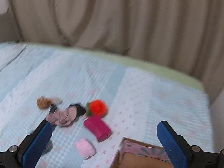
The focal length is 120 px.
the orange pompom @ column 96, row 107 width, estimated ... 3.1 in
